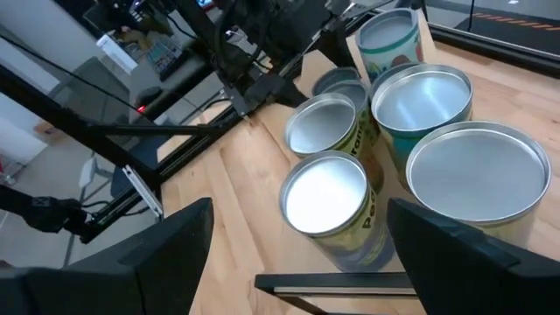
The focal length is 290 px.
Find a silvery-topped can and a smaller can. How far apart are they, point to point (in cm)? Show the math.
Silvery-topped can: at (388, 38), depth: about 29.5 cm
Smaller can: at (327, 193), depth: about 20.4 cm
Offset across the image: about 17.1 cm
Depth offset = 29.5 - 20.4 = 9.1 cm
Total distance = sqrt(offset across the image^2 + depth offset^2) = sqrt(17.1^2 + 9.1^2) = 19.4 cm
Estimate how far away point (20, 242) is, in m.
3.142
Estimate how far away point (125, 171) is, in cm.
72.4
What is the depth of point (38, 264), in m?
2.652
